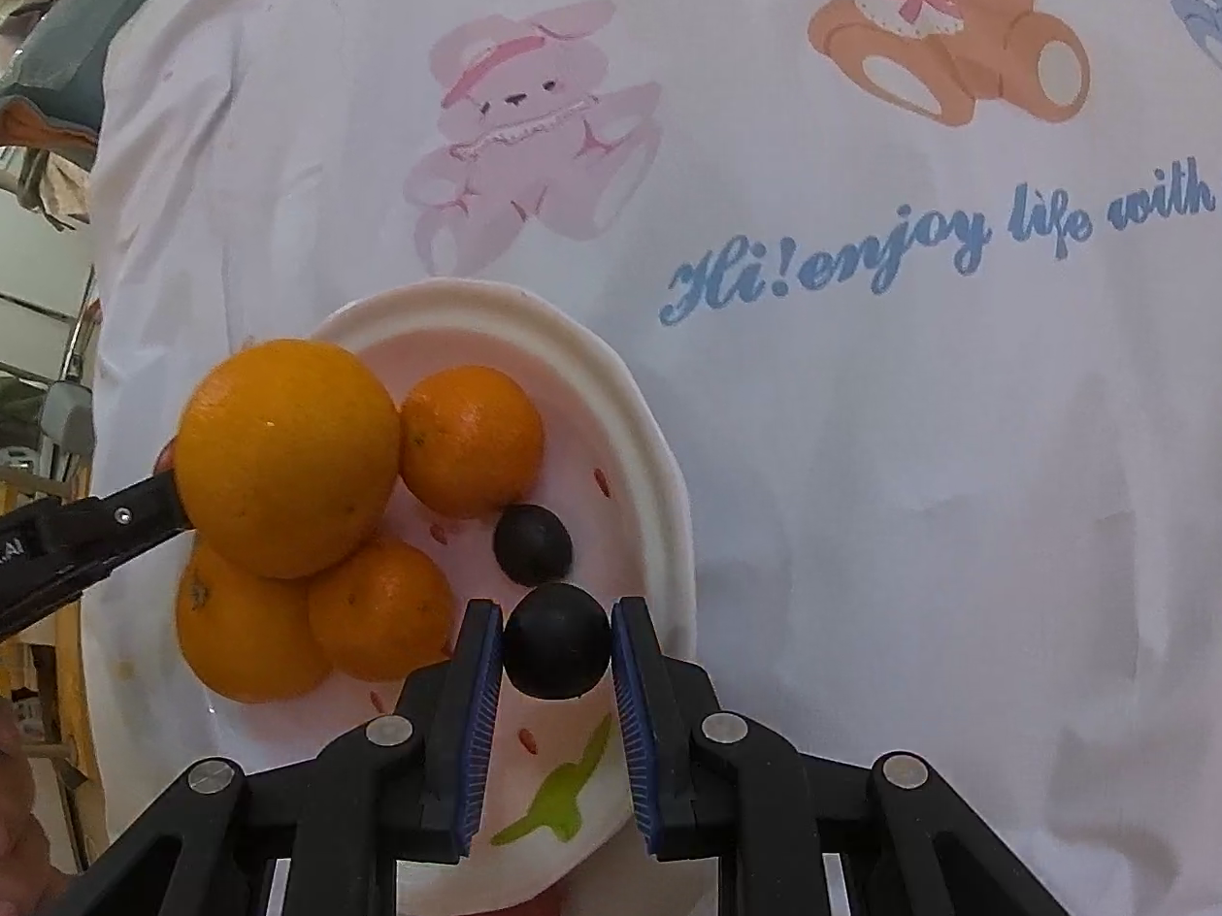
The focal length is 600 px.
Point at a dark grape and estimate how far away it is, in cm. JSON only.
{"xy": [532, 541], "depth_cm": 16.1}
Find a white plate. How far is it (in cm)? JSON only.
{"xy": [648, 442], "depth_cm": 14.0}
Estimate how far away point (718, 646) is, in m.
0.14
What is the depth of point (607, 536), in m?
0.16
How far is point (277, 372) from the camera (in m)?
0.13
